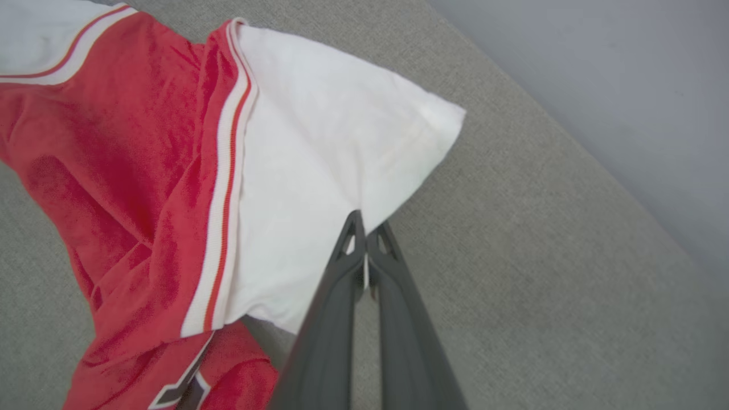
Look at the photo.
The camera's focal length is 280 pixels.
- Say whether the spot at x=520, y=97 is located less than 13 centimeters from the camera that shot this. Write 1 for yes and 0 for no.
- 0
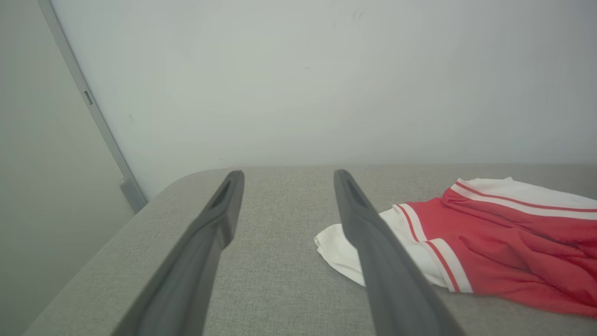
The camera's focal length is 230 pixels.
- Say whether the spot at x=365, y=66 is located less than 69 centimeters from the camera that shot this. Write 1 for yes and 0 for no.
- 1
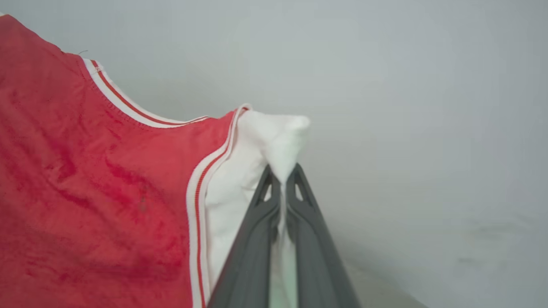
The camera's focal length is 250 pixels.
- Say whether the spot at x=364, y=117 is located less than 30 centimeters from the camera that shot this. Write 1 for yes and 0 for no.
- 0
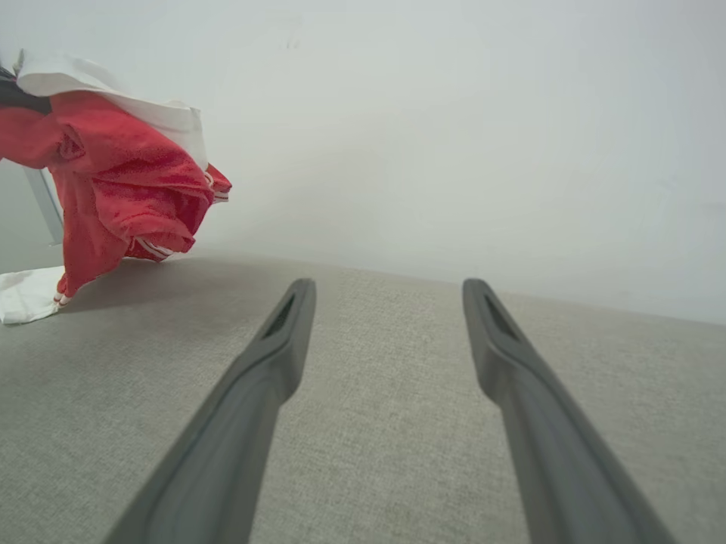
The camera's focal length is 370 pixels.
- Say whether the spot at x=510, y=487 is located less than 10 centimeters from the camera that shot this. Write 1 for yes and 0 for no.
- 0
